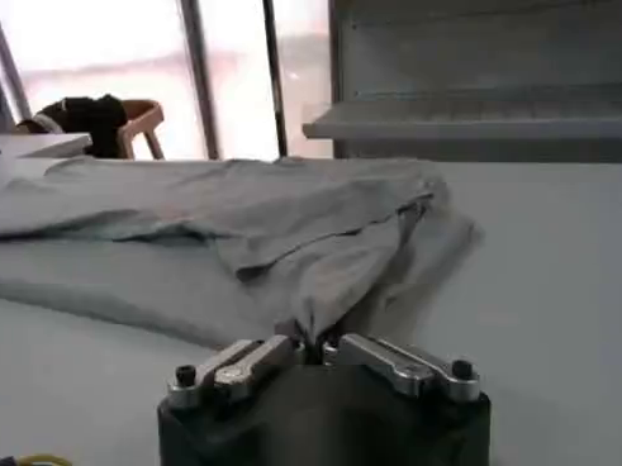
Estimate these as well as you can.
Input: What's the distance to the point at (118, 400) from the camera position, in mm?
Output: 195 millimeters
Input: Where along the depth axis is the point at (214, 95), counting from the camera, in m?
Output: 1.837 meters
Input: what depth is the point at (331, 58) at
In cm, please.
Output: 132.4 centimeters
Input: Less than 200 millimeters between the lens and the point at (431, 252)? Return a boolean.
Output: false
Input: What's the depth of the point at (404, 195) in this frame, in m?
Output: 0.379 meters
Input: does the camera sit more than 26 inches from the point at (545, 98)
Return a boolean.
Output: true
